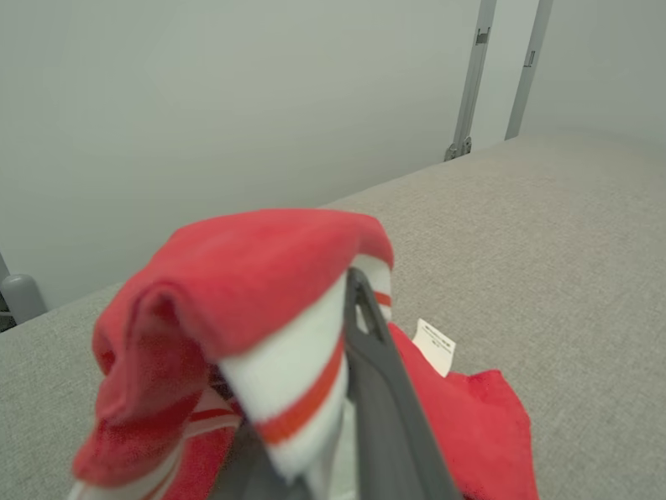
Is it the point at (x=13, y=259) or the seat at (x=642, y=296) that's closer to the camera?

the seat at (x=642, y=296)

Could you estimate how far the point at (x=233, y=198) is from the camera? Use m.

0.728 meters

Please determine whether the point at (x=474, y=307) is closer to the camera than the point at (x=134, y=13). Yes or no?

yes

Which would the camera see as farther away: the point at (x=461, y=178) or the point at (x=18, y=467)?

the point at (x=461, y=178)

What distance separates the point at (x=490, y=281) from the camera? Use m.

0.331 meters

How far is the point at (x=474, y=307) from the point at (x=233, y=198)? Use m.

0.528 meters

